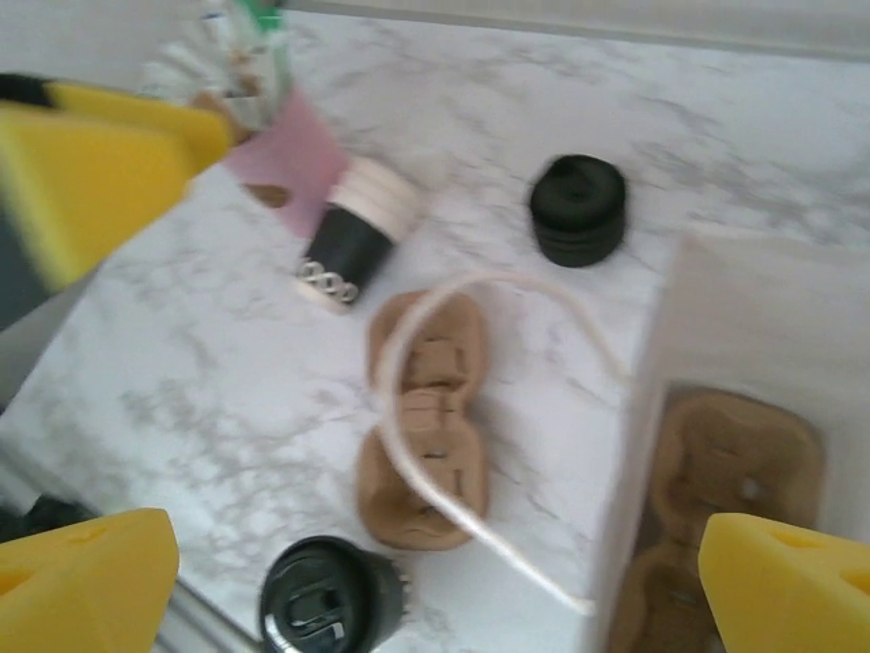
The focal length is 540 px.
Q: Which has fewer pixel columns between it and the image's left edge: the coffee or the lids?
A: The coffee.
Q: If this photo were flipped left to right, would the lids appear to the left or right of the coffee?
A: Left.
